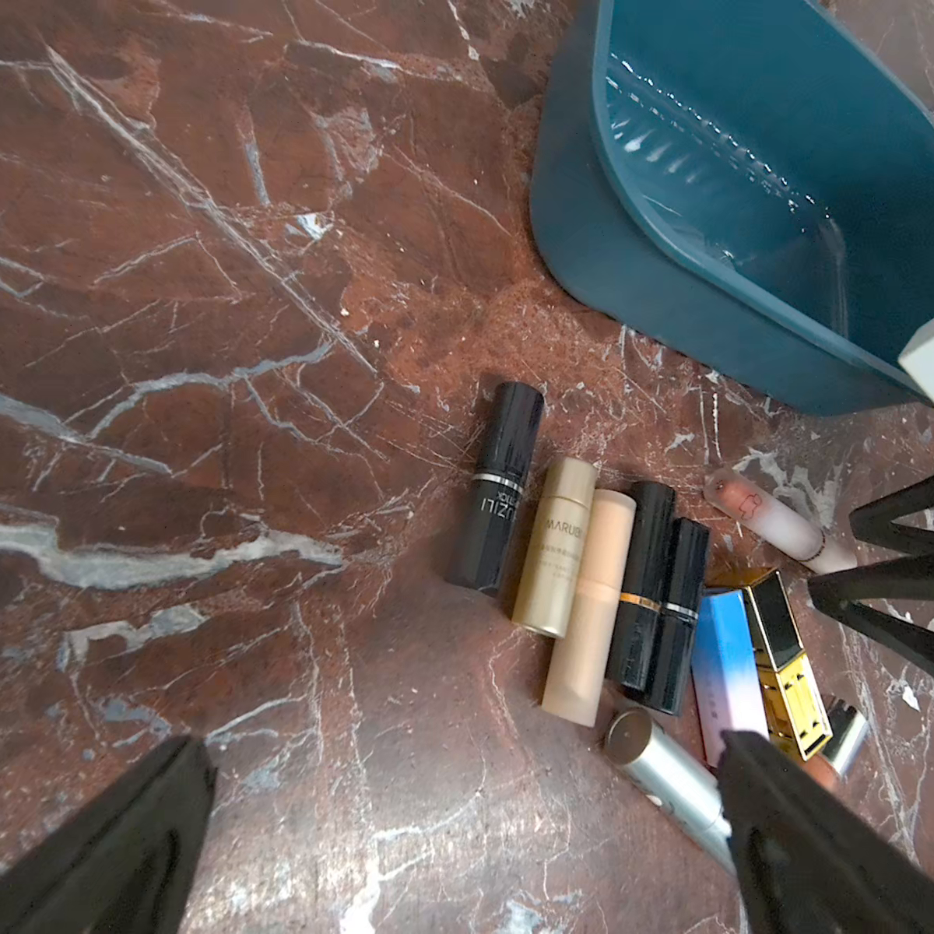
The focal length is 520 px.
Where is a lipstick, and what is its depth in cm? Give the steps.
Location: (502, 465)
Opposite edges: (471, 587), (525, 383)
Size in the image = sqrt((525 - 471)^2 + (587 - 383)^2) = 211 px
Real size: about 7.5 cm
Distance from the camera = focal length * real size / size in the image = 520 * 7.5 / 211 = 18.5 cm
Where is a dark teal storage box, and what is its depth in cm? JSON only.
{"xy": [752, 199], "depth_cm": 31.0}
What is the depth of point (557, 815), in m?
0.198
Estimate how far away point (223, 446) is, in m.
0.171
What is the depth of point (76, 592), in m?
0.148
